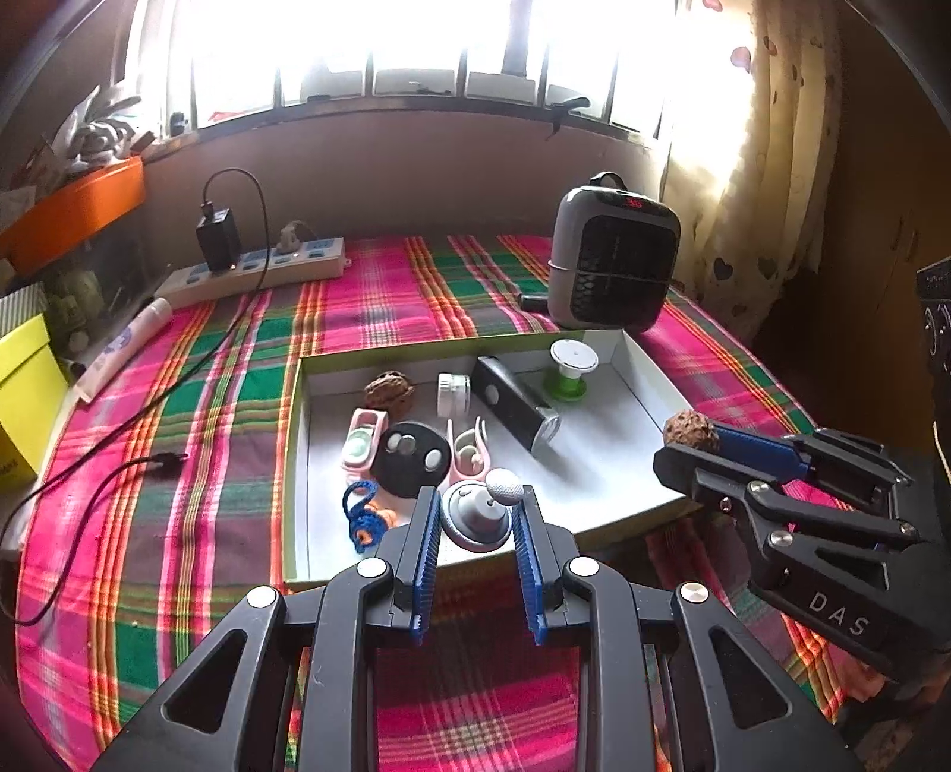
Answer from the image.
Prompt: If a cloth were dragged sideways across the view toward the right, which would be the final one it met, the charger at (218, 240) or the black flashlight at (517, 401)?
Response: the black flashlight

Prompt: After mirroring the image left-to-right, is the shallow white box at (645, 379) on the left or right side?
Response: left

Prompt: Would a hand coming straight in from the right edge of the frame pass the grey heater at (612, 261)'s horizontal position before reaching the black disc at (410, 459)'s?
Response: yes

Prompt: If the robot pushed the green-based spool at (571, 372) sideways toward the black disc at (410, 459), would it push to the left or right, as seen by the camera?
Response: left

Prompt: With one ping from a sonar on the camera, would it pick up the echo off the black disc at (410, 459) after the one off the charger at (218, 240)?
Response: no

